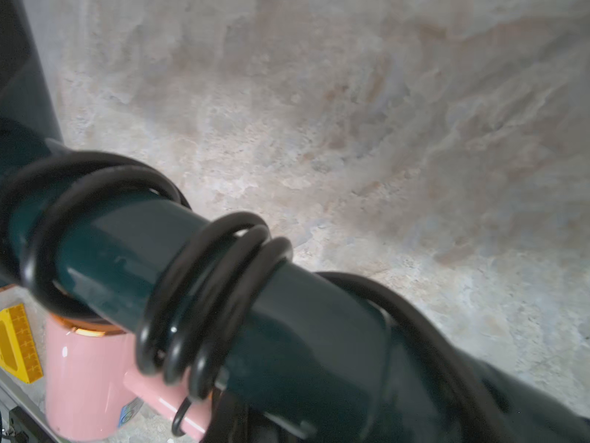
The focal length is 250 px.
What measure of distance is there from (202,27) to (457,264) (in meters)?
0.202

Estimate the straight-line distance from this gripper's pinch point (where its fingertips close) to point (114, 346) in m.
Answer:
0.117

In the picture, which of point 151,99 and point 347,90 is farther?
point 151,99

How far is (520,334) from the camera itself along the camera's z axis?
0.136 meters

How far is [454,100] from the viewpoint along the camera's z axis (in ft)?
0.435

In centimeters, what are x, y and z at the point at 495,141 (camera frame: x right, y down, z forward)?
(9.1, -3.4, 13.0)

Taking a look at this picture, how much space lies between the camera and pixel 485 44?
12.7 cm

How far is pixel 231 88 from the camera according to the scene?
0.534 ft

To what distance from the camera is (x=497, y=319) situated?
5.42 inches

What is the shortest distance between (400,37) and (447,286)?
0.120 meters

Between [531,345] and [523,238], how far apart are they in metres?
0.050

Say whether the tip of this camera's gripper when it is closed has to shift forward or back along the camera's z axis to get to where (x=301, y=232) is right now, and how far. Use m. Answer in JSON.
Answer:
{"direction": "forward", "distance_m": 0.069}

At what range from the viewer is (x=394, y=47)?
13.6 centimetres

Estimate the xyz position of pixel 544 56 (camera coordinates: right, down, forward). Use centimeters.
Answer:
(10.3, -6.4, 12.3)

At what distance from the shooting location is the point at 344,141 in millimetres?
147

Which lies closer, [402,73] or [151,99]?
[402,73]

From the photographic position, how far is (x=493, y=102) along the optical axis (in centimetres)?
12.9

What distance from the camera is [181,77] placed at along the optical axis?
172mm

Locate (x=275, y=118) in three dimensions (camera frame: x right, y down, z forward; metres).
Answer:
(-0.013, -0.059, 0.157)

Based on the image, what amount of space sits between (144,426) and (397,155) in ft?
1.071

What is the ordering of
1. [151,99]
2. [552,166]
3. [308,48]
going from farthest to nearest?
[151,99], [308,48], [552,166]

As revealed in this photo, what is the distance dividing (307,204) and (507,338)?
0.393 feet

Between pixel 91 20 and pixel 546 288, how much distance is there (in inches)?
13.41

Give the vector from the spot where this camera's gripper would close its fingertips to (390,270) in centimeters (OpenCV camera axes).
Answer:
(6.5, -2.9, 5.7)

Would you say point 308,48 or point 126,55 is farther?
point 126,55

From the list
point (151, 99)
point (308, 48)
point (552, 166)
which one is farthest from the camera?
point (151, 99)

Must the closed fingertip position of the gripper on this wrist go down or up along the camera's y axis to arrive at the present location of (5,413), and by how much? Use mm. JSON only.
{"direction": "down", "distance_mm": 237}
